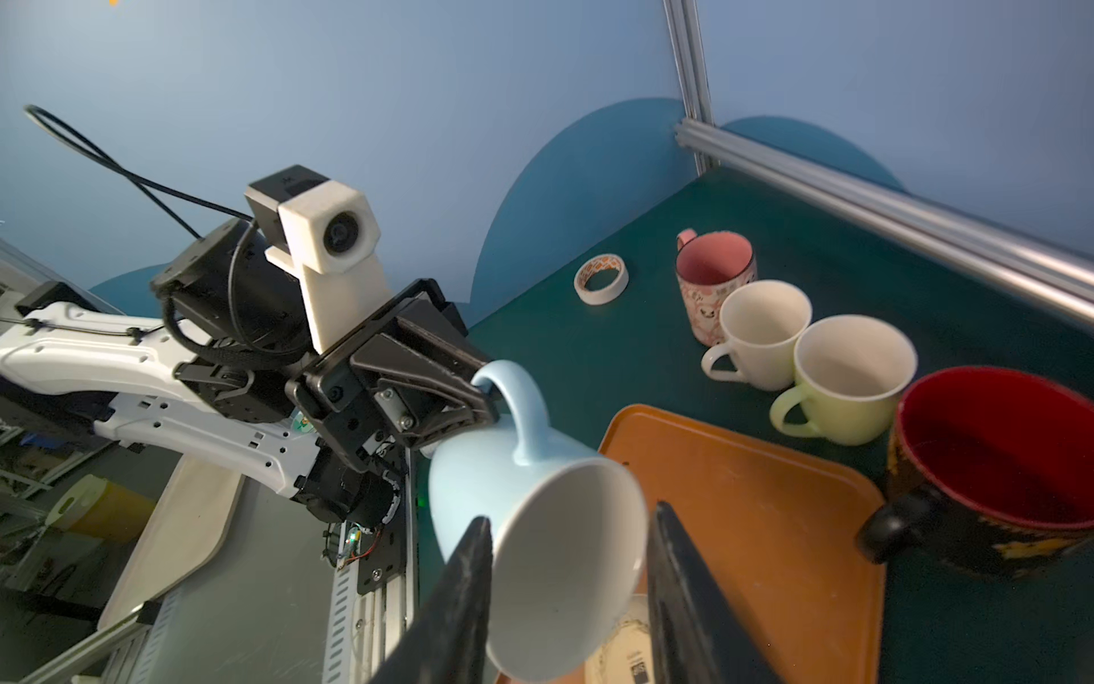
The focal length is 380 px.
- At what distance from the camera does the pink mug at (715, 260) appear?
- roughly 0.46 m
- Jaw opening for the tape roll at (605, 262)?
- roughly 0.09 m
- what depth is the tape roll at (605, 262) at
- roughly 0.69 m
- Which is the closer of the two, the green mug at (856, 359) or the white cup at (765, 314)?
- the green mug
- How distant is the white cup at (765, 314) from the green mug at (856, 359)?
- roughly 0.09 m
